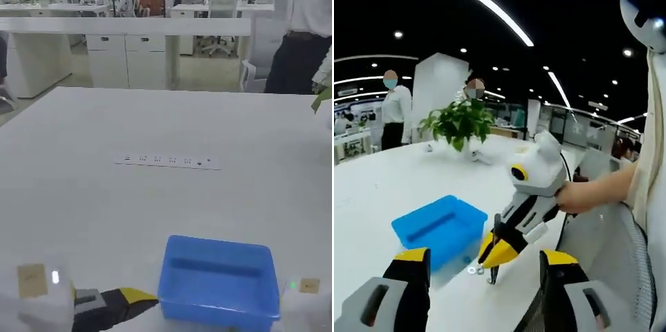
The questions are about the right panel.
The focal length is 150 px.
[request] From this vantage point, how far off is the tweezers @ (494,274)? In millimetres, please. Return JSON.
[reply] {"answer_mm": 177}
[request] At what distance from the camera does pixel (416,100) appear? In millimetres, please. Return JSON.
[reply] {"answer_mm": 2821}
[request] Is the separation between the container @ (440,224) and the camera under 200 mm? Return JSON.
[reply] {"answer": false}
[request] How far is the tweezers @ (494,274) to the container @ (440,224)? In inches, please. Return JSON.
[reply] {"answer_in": 7.1}
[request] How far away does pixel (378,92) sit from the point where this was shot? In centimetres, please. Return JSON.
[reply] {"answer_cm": 302.3}
